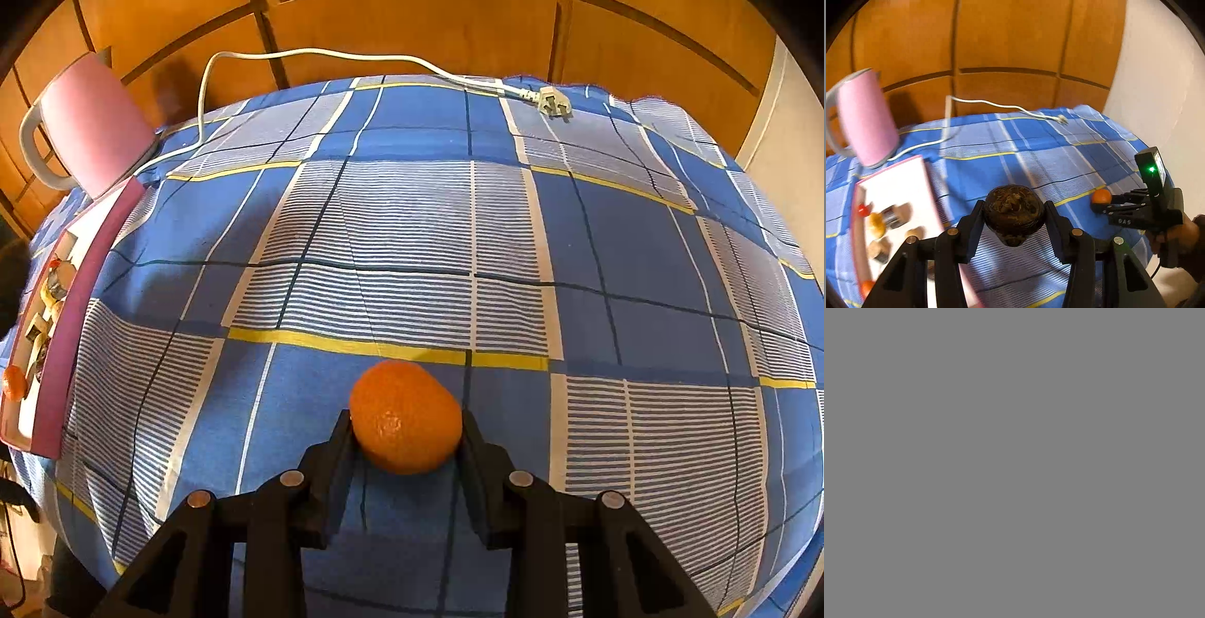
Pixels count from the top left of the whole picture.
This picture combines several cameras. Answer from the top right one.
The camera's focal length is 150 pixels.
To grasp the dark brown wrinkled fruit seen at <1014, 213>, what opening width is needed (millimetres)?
Roughly 43 mm.
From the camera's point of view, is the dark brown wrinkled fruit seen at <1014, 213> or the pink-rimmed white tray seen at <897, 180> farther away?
The pink-rimmed white tray.
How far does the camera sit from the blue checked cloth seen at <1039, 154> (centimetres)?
Roughly 34.9 cm.
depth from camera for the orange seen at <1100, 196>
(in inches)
Roughly 9.2 in.
